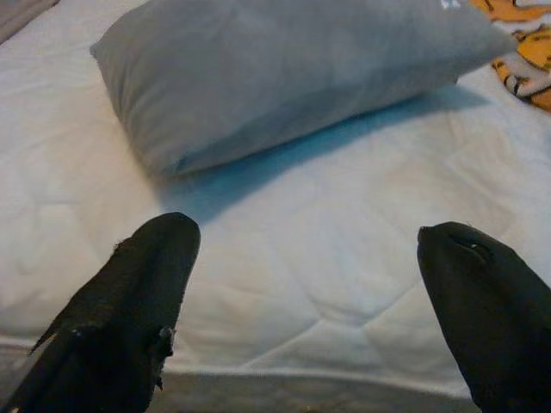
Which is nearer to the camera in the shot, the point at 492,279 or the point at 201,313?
the point at 492,279

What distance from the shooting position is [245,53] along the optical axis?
279 mm

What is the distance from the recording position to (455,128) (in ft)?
1.400

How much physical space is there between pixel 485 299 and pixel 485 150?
39.3cm

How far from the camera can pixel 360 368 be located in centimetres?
32.3

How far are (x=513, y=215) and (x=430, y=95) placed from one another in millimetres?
198

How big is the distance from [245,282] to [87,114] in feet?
0.997

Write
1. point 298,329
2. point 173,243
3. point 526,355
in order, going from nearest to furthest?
1. point 526,355
2. point 173,243
3. point 298,329

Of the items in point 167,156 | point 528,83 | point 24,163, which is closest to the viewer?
point 167,156

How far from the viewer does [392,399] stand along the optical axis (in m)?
0.374

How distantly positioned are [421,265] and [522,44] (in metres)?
0.598

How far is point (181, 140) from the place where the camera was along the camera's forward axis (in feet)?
0.855

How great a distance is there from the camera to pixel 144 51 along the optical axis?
289mm

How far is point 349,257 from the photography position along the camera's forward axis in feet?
1.053

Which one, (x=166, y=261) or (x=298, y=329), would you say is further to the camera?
(x=298, y=329)

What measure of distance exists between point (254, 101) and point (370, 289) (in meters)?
0.188

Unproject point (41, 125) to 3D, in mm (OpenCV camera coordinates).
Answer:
(-283, -101, 423)

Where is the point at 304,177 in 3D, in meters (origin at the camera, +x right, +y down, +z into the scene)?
(0.028, -0.032, 0.370)

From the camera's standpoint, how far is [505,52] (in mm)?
393

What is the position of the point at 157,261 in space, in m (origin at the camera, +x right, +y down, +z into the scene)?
(-0.026, 0.011, 0.075)

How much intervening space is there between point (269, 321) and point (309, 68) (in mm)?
220

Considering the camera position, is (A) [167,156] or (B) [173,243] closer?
(B) [173,243]

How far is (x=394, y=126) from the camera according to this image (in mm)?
424
